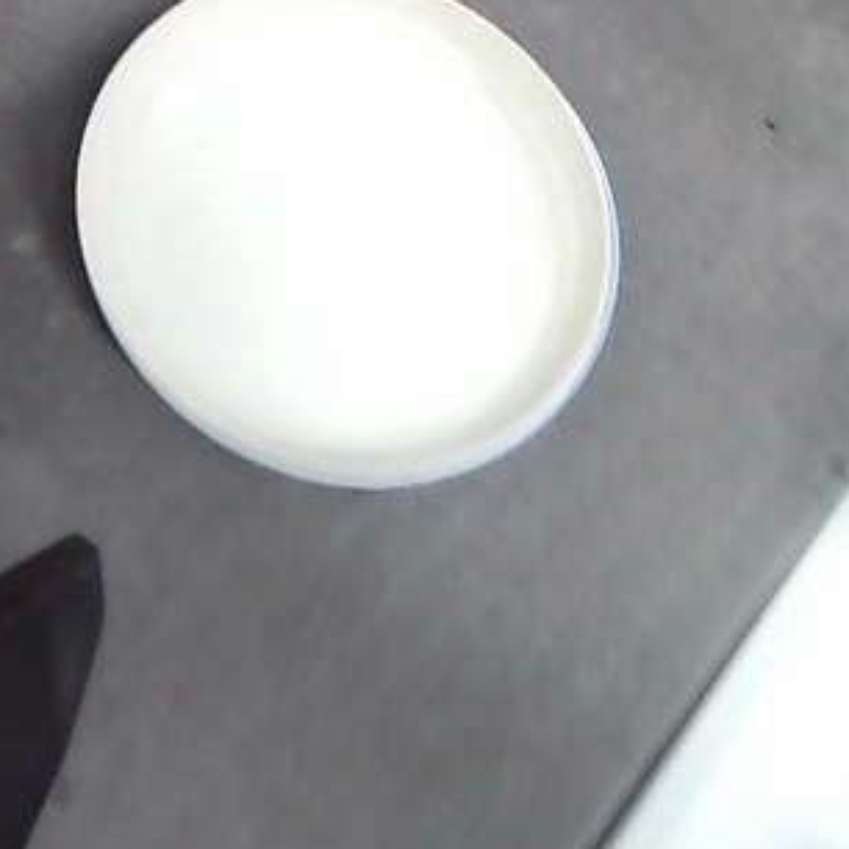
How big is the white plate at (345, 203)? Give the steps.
Real size ≈ 20.7 cm
Opposite edges: (148, 29), (542, 423)
Apparent size = √((542 − 148)² + (423 − 29)²) = 557 px
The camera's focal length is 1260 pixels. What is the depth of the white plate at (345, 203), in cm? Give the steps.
Distance = focal length × real size / apparent size = 1260 × 20.7 / 557 = 46.8 cm
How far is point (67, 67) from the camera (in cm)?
48.1
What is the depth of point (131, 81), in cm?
45.7
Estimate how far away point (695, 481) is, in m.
0.520
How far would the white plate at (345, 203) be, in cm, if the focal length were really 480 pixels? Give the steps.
Distance = focal length × real size / apparent size = 480 × 20.7 / 557 = 17.8 cm
